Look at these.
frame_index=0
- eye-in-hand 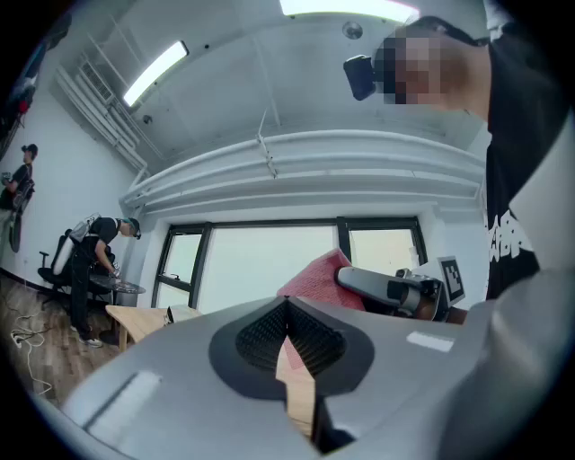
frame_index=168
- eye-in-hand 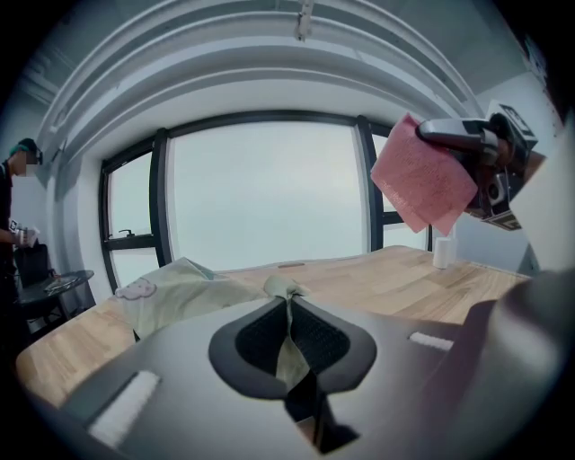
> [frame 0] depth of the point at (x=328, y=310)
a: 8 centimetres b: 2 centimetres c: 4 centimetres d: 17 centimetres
a
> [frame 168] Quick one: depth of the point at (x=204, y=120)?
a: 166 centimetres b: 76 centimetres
b
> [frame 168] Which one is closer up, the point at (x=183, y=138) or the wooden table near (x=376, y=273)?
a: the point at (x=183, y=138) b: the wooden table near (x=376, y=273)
b
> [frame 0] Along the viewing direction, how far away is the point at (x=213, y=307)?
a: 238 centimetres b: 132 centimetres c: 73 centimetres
b
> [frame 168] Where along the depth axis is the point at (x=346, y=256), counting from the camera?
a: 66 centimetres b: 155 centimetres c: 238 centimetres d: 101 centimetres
d
